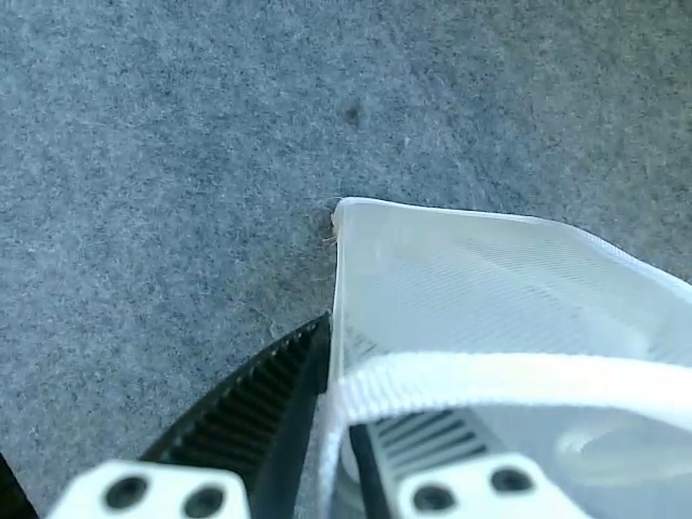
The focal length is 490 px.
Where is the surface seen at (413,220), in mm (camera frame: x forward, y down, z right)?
(277, -22, 39)

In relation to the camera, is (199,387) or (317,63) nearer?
(199,387)

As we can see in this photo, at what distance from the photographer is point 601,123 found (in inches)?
11.72

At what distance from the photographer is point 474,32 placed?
29.6cm

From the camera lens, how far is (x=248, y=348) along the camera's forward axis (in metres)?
0.265

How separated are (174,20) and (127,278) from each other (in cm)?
14.8

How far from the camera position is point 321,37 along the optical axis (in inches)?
11.27

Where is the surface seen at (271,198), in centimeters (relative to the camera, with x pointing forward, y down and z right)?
(27.4, -3.4, -4.1)

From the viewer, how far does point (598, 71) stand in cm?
30.1

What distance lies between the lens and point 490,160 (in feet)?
0.946

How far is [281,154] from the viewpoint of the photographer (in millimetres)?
277

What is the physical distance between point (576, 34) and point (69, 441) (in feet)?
1.214

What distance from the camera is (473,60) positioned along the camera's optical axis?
0.294 m

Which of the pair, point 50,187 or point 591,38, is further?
point 591,38

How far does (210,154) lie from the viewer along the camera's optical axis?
273mm

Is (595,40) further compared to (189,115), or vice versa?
(595,40)

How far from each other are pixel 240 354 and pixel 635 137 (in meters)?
0.267

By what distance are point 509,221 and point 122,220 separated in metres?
0.218

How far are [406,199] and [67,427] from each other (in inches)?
8.54

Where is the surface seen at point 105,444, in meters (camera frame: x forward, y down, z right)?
(0.253, 0.096, -0.123)

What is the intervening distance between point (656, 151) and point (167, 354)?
31.0 cm
